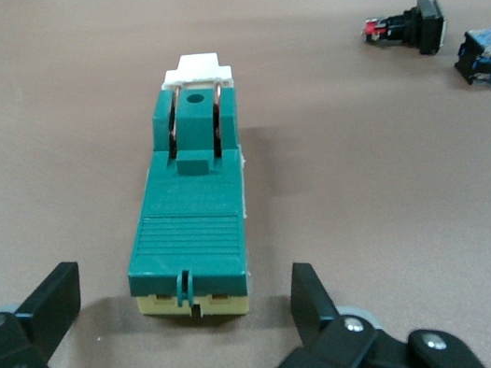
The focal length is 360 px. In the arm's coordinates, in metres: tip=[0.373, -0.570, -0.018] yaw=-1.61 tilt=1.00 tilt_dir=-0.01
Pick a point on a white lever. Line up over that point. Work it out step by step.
White lever: at (198, 69)
Where the gripper would land: (184, 284)
Gap right in the picture ~ 0.010 m
Gap up in the picture ~ 0.100 m
Picture right, in the arm's axes = (cos(yaw), sin(yaw)) = (cos(-1.61), sin(-1.61)) = (-0.039, -0.999)
Picture up, in the arm's axes = (-sin(yaw), cos(yaw)) = (0.999, -0.039)
Move = gap right * picture right + gap up * picture up = 0.010 * (-0.039, -0.999) + 0.100 * (0.999, -0.039) = (0.100, -0.014) m
Goal = tip + move = (0.373, -0.570) + (0.100, -0.014) = (0.473, -0.584) m
Distance to move = sqrt(0.100**2 + (-0.014)**2) = 0.101 m
Lined up before the move (within 0.02 m)? 0.101 >= 0.02, so no
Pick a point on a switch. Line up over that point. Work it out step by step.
Switch: at (190, 200)
Where the gripper would land: (184, 284)
Gap right in the picture ~ 0.006 m
Gap up in the picture ~ 0.016 m
Picture right, in the arm's axes = (cos(yaw), sin(yaw)) = (cos(-1.61), sin(-1.61)) = (-0.039, -0.999)
Picture up, in the arm's axes = (-sin(yaw), cos(yaw)) = (0.999, -0.039)
Move = gap right * picture right + gap up * picture up = 0.006 * (-0.039, -0.999) + 0.016 * (0.999, -0.039) = (0.016, -0.007) m
Goal = tip + move = (0.373, -0.570) + (0.016, -0.007) = (0.389, -0.577) m
Distance to move = sqrt(0.016**2 + (-0.007)**2) = 0.017 m
Lined up before the move (within 0.02 m)? 0.017 < 0.02, so yes
